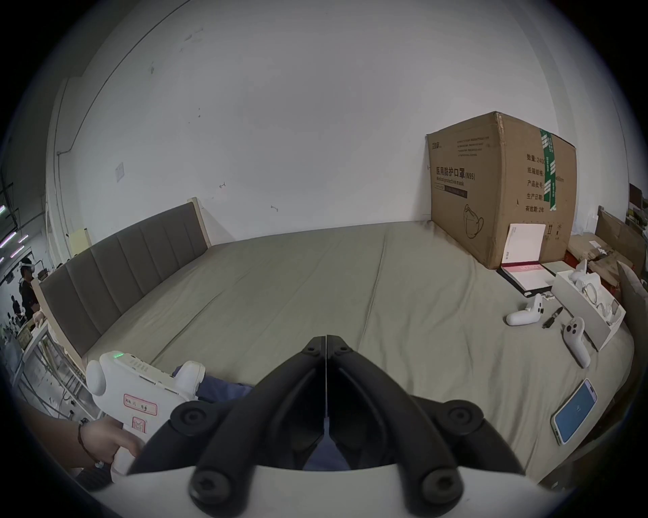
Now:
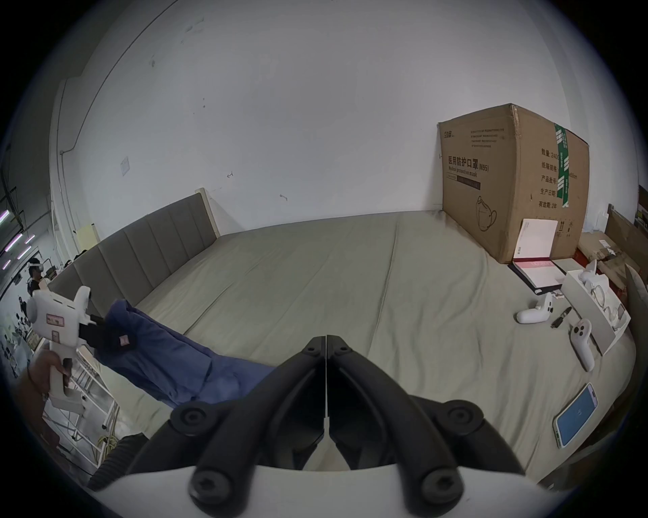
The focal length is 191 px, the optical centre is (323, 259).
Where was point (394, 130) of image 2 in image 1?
[383, 142]
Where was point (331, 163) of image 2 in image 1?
[321, 174]
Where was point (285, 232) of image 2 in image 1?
[275, 242]
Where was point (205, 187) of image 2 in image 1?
[197, 196]
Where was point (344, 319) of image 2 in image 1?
[332, 325]
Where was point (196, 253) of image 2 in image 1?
[187, 262]
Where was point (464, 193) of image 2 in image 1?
[451, 202]
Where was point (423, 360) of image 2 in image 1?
[411, 364]
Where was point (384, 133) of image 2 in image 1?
[373, 145]
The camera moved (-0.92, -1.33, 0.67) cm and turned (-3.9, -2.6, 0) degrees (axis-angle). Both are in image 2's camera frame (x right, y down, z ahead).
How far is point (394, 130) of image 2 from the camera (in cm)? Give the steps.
Same point in image 1: (383, 142)
Lens distortion: too large to triangulate
Estimated depth: about 80.7 cm
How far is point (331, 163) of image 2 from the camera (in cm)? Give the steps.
Same point in image 1: (321, 174)
Lens distortion: too large to triangulate
Estimated depth: about 95.5 cm
